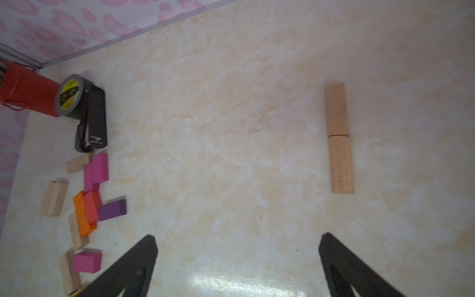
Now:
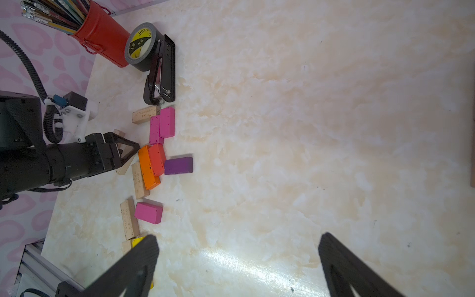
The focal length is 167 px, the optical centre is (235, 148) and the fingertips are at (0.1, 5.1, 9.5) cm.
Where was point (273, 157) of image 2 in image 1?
[192, 188]
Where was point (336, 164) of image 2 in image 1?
[240, 188]
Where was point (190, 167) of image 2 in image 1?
[123, 209]
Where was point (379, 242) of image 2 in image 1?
[277, 252]
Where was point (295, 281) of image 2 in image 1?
out of view
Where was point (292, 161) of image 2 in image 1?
[208, 190]
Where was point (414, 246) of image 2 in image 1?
[300, 250]
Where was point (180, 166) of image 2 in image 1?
[112, 210]
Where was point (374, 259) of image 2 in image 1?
[274, 267]
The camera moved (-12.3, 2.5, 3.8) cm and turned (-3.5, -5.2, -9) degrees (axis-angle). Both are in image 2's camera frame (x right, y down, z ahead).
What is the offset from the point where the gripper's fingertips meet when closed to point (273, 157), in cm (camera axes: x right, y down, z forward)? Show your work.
In image 1: (192, 188)
Lens distortion: small
With the camera's turn undone = (192, 188) rotated by (3.5, 5.2, 9) degrees = (203, 171)
Shift in x = 203 - 273 = -70 px
Pixels from centre = 203 - 235 = -32 px
Depth = (focal length * move right - pixels from centre * move ahead) / shift = (167 * (-12.3) - (-32) * 3.8) / (-70) = (-2054.1 - (-121.6)) / (-70) = -1932.5 / (-70) = 27.6 cm
Right of the camera ≈ 6.3 cm
Down from the camera ≈ 1.3 cm
Offset = (right, down, depth) - fingertips = (6.3, 1.3, 27.6) - (0.1, 5.1, 9.5) = (6.2, -3.8, 18.1) cm
If I closed now, would that point be between the fingertips? no
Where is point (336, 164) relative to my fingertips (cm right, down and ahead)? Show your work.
In image 1: (240, 188)
Lens distortion: small
With the camera's turn undone = (240, 188) rotated by (3.5, 5.2, 9) degrees = (250, 179)
Shift in x = 250 - 336 = -86 px
Pixels from centre = 250 - 235 = 15 px
Depth = (focal length * move right - pixels from centre * move ahead) / shift = (167 * (-12.3) - 15 * 3.8) / (-86) = (-2054.1 - 57) / (-86) = -2111.1 / (-86) = 24.5 cm
Right of the camera = (x - centre x) * depth / focal length = (336 - 235) * 24.5 / 167 = 14.8 cm
Down from the camera = (y - centre y) * depth / focal length = (164 - 148) * 24.5 / 167 = 2.3 cm
Offset = (right, down, depth) - fingertips = (14.8, 2.3, 24.5) - (0.1, 5.1, 9.5) = (14.7, -2.8, 15.0) cm
If I closed now, would that point be between the fingertips? no
